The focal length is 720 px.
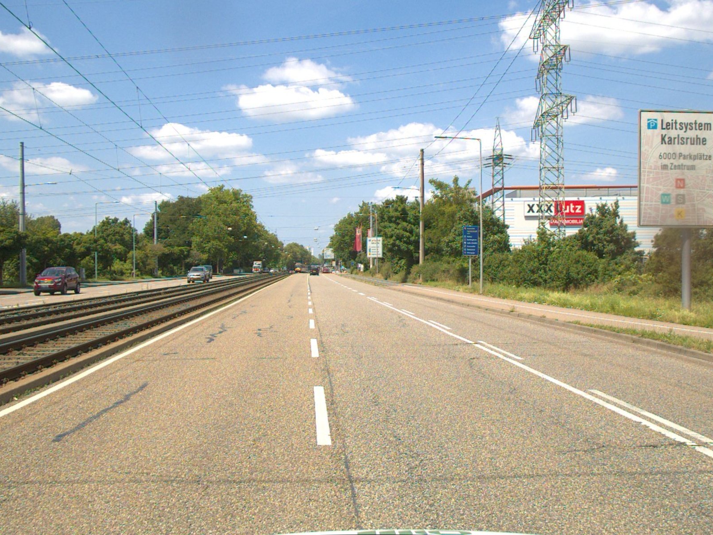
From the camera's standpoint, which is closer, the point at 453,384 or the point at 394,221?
the point at 453,384

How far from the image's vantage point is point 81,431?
6.92m

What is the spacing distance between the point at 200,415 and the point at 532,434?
3.42m

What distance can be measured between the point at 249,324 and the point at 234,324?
483mm

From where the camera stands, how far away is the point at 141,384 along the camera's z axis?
958cm

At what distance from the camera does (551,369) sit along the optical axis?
10.9 meters

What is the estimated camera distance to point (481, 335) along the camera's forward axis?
1614 cm

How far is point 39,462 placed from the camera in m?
5.81

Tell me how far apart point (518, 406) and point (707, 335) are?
894cm

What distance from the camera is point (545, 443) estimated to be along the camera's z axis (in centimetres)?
641

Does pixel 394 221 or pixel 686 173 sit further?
pixel 394 221

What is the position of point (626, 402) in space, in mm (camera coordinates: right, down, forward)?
(3083, 1471, 8129)

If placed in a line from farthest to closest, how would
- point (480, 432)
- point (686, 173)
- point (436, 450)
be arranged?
point (686, 173) → point (480, 432) → point (436, 450)

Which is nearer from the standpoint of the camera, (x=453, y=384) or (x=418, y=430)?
(x=418, y=430)

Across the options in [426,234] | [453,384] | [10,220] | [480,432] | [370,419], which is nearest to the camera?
[480,432]

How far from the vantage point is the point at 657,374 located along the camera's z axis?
33.8 feet

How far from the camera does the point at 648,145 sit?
20459 mm

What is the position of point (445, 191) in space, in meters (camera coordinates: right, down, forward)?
(7.67, -6.26, 61.50)

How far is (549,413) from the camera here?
7641 millimetres

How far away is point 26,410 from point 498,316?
56.1 feet

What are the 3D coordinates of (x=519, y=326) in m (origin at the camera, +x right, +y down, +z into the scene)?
(4.25, 1.47, 18.71)

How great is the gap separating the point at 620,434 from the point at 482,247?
43.2 m

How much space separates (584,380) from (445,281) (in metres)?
45.5
